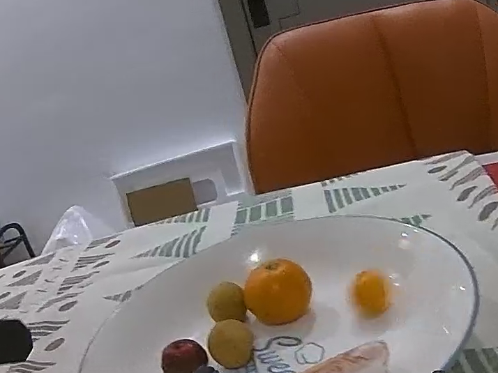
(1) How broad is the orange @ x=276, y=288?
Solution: about 0.039 m
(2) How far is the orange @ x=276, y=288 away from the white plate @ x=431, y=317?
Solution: about 0.090 m
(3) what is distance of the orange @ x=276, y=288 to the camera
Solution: about 0.290 m
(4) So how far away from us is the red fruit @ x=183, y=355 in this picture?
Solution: about 0.267 m
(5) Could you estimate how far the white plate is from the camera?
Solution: about 0.245 m
